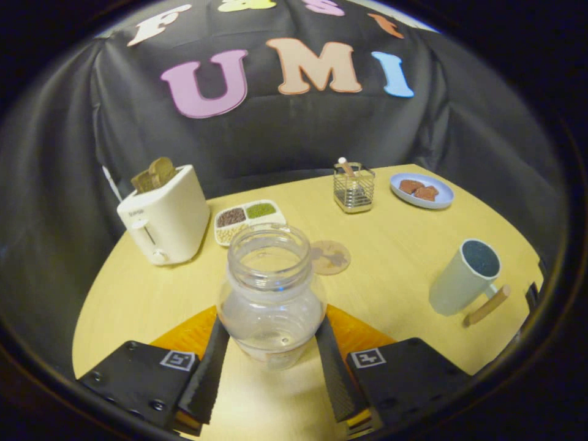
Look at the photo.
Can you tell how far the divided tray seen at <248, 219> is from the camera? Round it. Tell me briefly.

42 cm, roughly.

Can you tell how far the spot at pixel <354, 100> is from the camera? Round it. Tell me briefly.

59 cm, roughly.

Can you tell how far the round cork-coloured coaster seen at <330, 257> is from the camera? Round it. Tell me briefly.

32 cm, roughly.

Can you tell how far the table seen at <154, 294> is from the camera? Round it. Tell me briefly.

26 cm, roughly.

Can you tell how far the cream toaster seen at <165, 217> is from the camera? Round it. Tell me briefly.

28 cm, roughly.

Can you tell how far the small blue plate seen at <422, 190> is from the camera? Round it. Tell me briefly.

49 cm, roughly.

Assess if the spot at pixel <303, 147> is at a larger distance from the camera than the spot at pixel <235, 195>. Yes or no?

Yes

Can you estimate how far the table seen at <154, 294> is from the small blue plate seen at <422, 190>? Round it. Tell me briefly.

The distance is about 70 cm.

